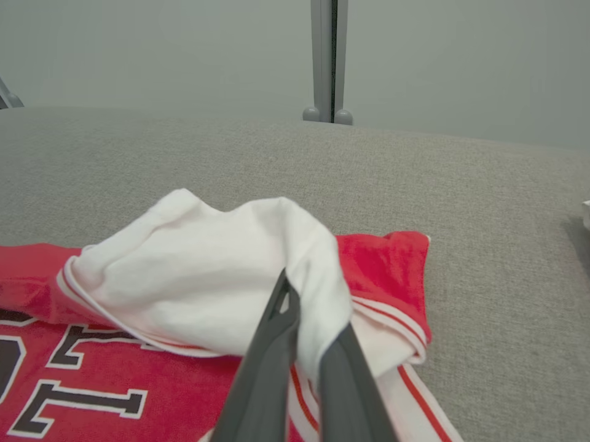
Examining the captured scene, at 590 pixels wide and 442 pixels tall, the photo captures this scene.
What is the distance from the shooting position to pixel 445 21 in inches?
20.94

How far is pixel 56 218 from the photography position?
0.24 metres

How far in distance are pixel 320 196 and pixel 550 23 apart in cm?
54.8

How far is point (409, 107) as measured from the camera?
64.4 centimetres

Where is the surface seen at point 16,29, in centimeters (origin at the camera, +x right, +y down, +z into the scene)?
(-72.6, -50.1, 79.6)

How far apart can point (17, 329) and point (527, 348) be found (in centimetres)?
27.9

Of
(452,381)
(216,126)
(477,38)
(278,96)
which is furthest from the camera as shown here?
(278,96)

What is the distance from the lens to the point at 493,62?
54.7 centimetres

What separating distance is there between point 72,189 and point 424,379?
0.31 meters

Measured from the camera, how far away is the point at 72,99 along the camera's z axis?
0.89 metres

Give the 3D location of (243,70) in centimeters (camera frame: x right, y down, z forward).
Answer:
(-11.4, -33.2, 69.7)

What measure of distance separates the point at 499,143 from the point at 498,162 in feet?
0.19

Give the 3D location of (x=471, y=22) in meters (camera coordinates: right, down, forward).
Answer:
(0.298, -0.335, 0.521)

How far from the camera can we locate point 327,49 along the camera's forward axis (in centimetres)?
62.8

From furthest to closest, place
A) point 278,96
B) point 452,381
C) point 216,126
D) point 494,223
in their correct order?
1. point 278,96
2. point 216,126
3. point 494,223
4. point 452,381

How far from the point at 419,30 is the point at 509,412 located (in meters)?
0.61

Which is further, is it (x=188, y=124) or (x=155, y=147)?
(x=188, y=124)

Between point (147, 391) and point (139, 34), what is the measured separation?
81.5cm

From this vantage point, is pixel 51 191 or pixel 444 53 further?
pixel 444 53

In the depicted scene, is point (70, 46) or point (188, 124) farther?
point (70, 46)

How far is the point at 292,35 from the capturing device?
622 mm

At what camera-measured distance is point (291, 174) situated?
273 mm

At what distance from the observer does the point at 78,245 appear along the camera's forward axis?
0.22m
